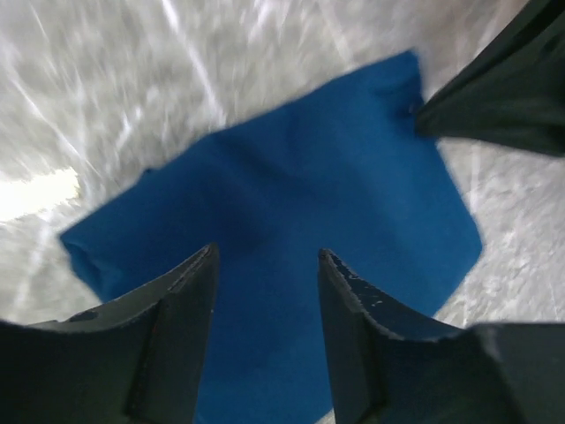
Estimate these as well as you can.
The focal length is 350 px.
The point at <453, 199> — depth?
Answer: 27.8 cm
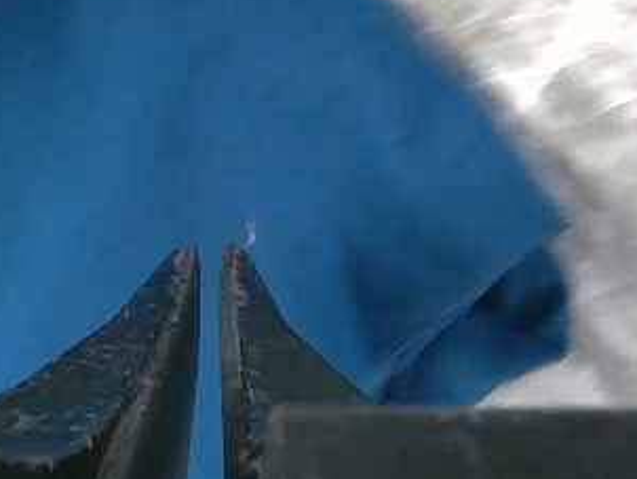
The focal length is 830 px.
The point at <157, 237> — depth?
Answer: 20.5 cm
